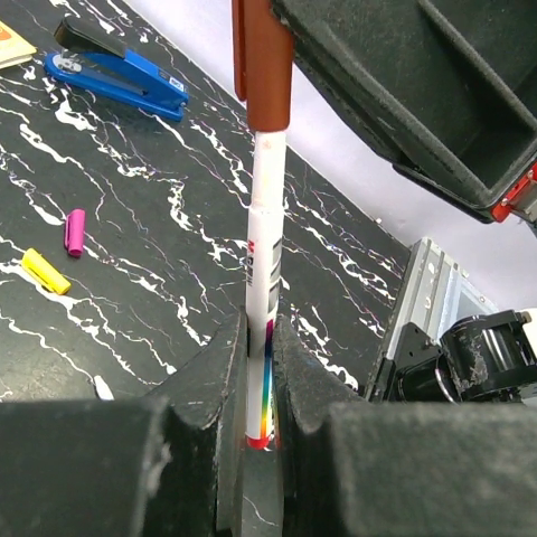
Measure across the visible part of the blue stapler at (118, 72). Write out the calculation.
True size ≈ 5.4 cm
Opposite edges: (110, 97), (127, 49)
Apparent size = √((127 - 110)² + (97 - 49)²) = 51 px
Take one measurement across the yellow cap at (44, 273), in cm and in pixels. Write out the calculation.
True size ≈ 4.2 cm
Opposite edges: (24, 255), (65, 293)
Apparent size = √((65 - 24)² + (293 - 255)²) = 56 px
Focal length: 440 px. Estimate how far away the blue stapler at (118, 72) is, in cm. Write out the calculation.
Distance = focal length × true size / apparent size = 440 × 5.4 / 51 = 46.6 cm
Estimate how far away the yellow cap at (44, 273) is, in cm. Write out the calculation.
Distance = focal length × true size / apparent size = 440 × 4.2 / 56 = 33.0 cm
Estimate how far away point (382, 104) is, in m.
0.104
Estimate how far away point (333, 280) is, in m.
0.525
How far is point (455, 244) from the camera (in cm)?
67.3
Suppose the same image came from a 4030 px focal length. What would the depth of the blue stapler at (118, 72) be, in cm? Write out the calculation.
Distance = focal length × true size / apparent size = 4030 × 5.4 / 51 = 426.7 cm
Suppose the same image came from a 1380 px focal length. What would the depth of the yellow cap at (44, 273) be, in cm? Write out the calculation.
Distance = focal length × true size / apparent size = 1380 × 4.2 / 56 = 103.5 cm
